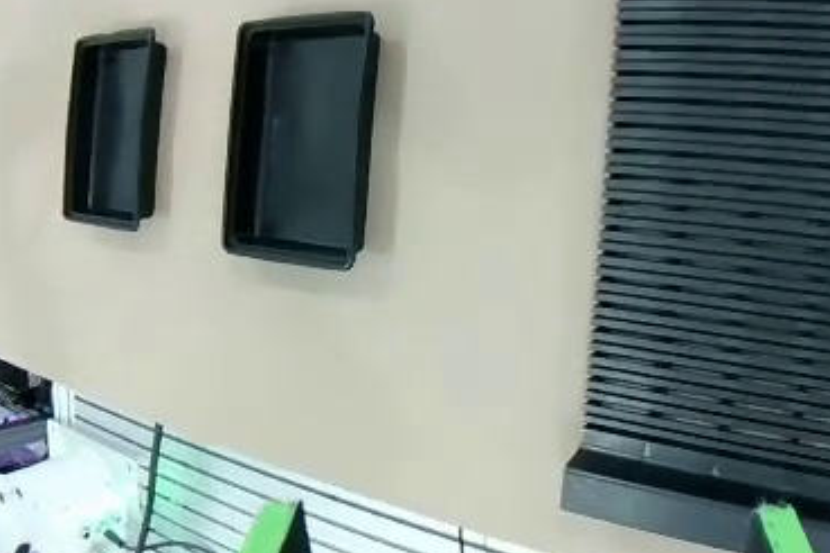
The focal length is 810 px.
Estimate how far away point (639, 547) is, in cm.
52.4
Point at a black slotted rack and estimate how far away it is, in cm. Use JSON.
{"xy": [763, 32], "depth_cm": 43.3}
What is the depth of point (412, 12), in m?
0.566
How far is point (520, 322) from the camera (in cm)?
55.1
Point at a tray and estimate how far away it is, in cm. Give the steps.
Pixel: (302, 106)
Edge pixels: (290, 261), (310, 16)
Size in pixels = sqrt((310 - 290)**2 + (261 - 16)**2) = 246 px
Actual size ~ 19.0 cm
Depth = focal length * actual size / size in pixels = 810 * 19.0 / 246 = 62.6 cm
